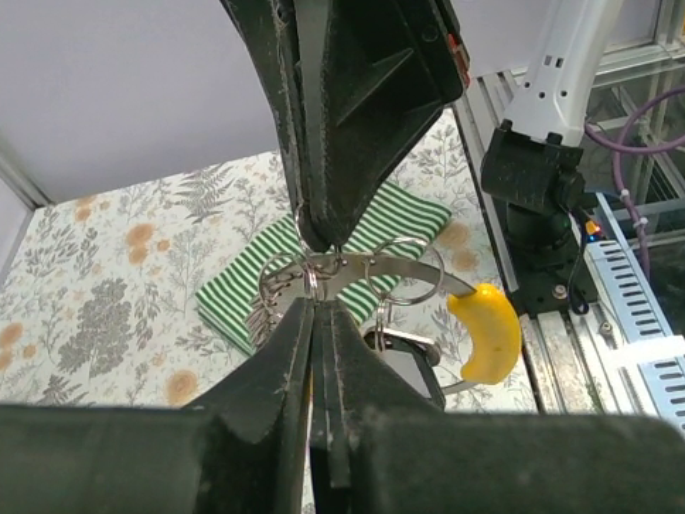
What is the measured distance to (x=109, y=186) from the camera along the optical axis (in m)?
0.948

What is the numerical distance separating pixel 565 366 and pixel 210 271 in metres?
0.436

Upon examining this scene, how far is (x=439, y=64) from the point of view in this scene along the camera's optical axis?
0.193 meters

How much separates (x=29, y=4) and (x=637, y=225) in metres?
0.799

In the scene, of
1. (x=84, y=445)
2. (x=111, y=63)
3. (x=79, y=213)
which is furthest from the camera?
(x=79, y=213)

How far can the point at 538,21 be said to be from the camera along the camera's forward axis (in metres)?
0.769

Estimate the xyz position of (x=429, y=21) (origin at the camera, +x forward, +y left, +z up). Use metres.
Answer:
(0.186, -0.030, 0.080)

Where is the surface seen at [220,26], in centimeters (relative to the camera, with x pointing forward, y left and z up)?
(74.2, 16.9, 31.8)

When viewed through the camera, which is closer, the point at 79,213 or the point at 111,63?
the point at 111,63

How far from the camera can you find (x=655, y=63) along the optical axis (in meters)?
0.749

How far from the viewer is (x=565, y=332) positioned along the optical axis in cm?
54.3

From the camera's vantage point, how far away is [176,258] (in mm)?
749

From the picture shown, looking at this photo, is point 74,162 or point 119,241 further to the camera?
point 74,162

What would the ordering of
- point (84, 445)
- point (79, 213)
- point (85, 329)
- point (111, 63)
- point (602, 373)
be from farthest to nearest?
point (79, 213) → point (111, 63) → point (85, 329) → point (602, 373) → point (84, 445)

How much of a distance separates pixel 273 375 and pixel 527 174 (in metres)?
0.463

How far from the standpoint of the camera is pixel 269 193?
0.783 metres

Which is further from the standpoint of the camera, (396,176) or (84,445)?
(396,176)

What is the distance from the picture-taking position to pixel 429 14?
0.185m

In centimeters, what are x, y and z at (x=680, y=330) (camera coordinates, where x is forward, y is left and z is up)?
(51.5, -31.1, -6.8)

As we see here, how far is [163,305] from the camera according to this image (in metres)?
0.701

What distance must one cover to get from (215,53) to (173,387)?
464 mm

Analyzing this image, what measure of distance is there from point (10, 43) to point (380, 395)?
2.850ft

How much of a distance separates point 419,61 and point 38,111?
822mm
